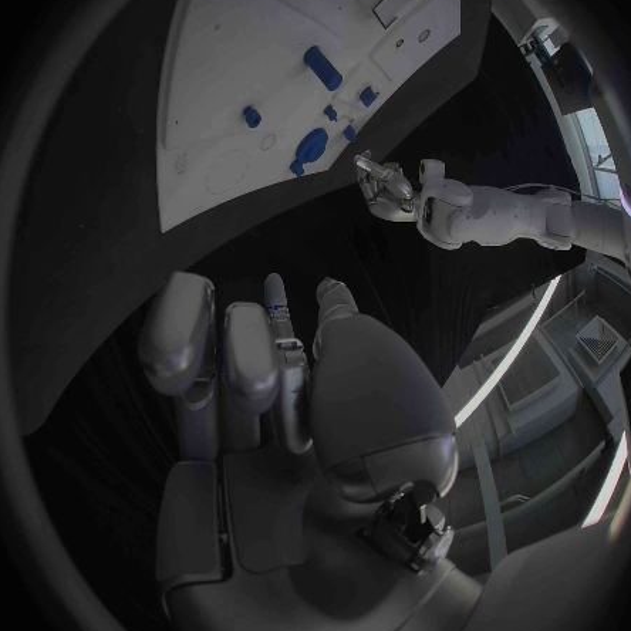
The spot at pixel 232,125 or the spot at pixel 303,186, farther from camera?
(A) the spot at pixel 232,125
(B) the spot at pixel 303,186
(B) the spot at pixel 303,186
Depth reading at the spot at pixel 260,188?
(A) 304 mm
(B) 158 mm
(A) 304 mm
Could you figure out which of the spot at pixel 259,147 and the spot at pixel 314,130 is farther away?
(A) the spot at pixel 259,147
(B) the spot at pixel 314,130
(B) the spot at pixel 314,130
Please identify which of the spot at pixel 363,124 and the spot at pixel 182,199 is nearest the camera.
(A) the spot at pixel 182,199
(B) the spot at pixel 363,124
(A) the spot at pixel 182,199
